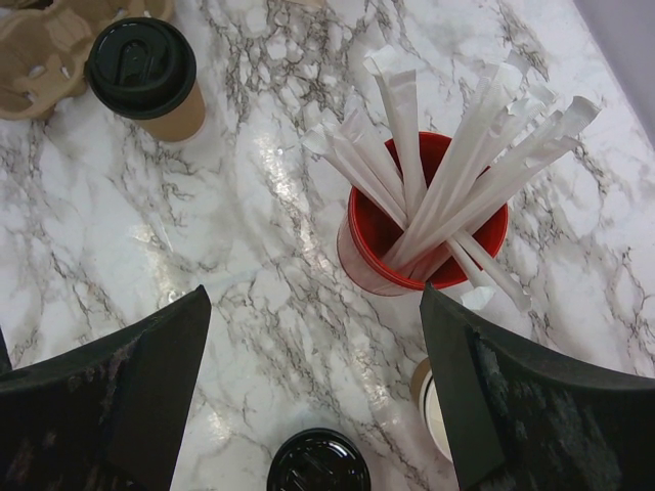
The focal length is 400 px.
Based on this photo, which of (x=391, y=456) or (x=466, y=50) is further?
(x=466, y=50)

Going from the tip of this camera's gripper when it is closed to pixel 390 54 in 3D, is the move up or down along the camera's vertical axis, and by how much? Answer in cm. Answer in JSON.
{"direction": "up", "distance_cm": 12.7}

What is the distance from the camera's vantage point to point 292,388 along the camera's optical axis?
38.8cm

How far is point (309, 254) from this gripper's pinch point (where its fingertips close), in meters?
0.262

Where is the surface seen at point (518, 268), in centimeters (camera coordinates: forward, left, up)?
(41.6, -19.6, -2.2)

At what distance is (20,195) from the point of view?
408 mm

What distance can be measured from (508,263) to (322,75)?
0.284 metres

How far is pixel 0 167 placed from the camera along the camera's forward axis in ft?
1.351

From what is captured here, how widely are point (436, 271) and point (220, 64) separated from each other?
1.057 feet

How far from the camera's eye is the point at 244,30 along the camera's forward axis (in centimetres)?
44.8

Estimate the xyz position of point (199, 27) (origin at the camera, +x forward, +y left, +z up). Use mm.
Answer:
(446, 147, 247)

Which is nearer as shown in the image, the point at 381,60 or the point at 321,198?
the point at 381,60

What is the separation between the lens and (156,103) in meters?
0.327

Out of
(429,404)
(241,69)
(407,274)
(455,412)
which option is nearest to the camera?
(455,412)

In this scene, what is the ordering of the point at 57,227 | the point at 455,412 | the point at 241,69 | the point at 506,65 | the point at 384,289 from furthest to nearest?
the point at 241,69, the point at 57,227, the point at 384,289, the point at 506,65, the point at 455,412

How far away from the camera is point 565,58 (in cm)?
45.8

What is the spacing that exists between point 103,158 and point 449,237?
1.174 ft

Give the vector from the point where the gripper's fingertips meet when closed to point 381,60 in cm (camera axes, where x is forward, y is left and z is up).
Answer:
(7.2, -3.4, 12.3)

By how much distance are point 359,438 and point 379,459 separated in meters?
0.027

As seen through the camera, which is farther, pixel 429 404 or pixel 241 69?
pixel 241 69

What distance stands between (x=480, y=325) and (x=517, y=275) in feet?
1.135

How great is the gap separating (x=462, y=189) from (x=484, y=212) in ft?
0.092

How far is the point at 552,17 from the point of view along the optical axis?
466 millimetres

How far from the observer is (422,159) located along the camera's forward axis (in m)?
0.290

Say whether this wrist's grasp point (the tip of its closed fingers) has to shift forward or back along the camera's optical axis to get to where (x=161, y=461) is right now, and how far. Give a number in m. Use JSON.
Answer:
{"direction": "back", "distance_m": 0.042}

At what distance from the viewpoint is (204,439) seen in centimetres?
37.8

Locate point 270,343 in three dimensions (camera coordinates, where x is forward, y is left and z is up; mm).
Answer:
(394, 58, -94)
